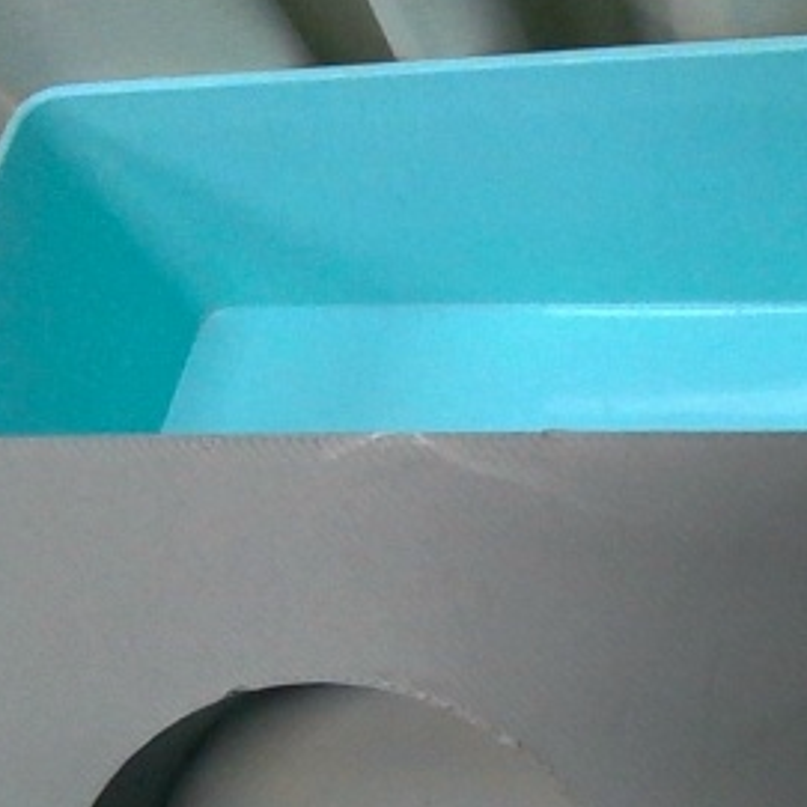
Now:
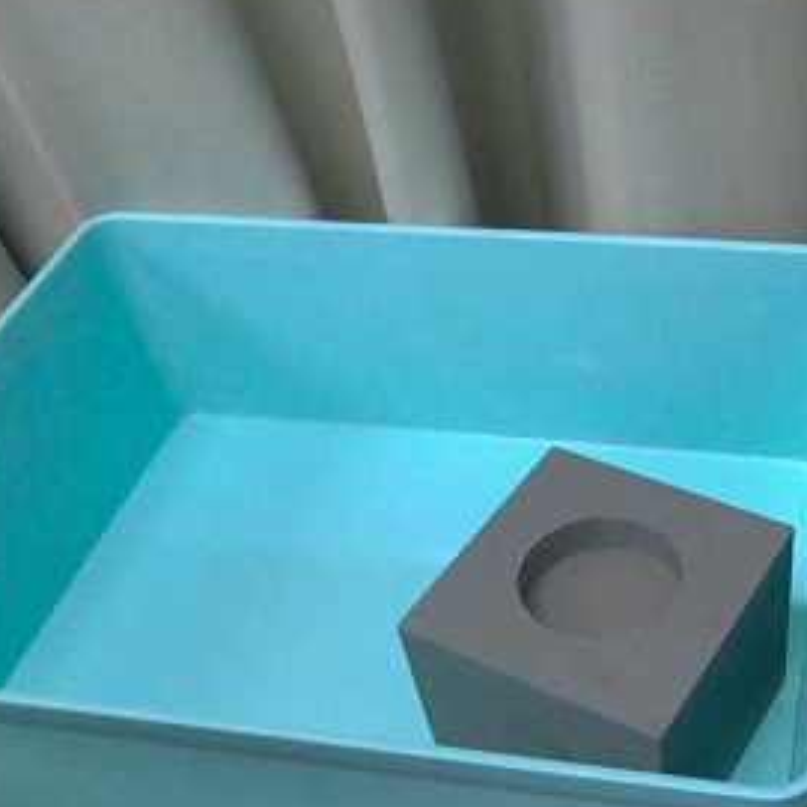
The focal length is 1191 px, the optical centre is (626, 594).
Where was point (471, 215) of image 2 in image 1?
[510, 30]
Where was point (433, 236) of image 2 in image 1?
[461, 74]
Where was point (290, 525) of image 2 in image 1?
hidden
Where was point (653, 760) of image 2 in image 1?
out of view
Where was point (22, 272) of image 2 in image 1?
out of view
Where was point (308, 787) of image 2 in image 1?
out of view
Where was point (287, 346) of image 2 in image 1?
[307, 225]
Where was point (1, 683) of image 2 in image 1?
hidden
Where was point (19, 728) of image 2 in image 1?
out of view
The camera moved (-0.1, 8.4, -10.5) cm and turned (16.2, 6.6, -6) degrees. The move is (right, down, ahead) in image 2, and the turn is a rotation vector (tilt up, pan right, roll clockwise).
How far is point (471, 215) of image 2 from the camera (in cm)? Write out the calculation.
Match in image 1: (510, 30)
Lens distortion: small
Without the rotation = (510, 30) rotated by (-16.2, -6.6, 6) degrees = (424, 382)
Disparity in y = 382 - 215 = 167 px
Pixels from centre = 382 - 594 = -212 px
Depth = (focal length * move down - pixels from centre * move ahead) / disparity = (1191 * 8.4 - (-212) * (-10.5)) / 167 = (10004.4 - 2226) / 167 = 7778.4 / 167 = 46.6 cm
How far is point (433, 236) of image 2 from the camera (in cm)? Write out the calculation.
Match in image 1: (461, 74)
Lens distortion: small
Without the rotation = (461, 74) rotated by (-16.2, -6.6, 6) degrees = (372, 413)
Disparity in y = 413 - 236 = 177 px
Pixels from centre = 413 - 594 = -181 px
Depth = (focal length * move down - pixels from centre * move ahead) / disparity = (1191 * 8.4 - (-181) * (-10.5)) / 177 = (10004.4 - 1900.5) / 177 = 8103.9 / 177 = 45.8 cm
